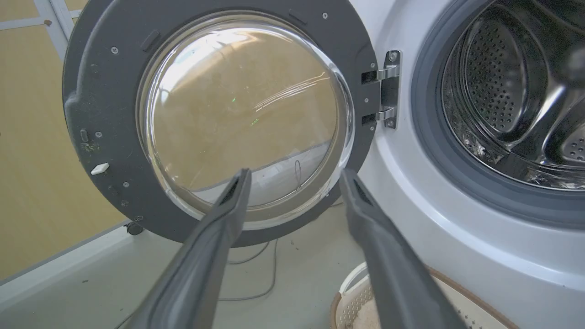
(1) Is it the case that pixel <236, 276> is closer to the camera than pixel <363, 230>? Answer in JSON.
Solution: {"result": false}
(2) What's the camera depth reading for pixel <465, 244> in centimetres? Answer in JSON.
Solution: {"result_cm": 37.9}
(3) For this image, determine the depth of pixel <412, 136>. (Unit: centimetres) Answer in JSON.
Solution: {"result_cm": 41.0}
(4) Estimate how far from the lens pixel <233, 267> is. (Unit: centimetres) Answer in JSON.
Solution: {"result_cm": 70.0}
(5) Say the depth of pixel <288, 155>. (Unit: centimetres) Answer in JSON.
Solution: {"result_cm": 33.6}
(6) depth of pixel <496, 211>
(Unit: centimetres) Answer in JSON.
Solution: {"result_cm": 33.7}
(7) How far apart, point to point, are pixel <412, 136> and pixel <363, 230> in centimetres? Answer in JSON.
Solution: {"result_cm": 39.2}
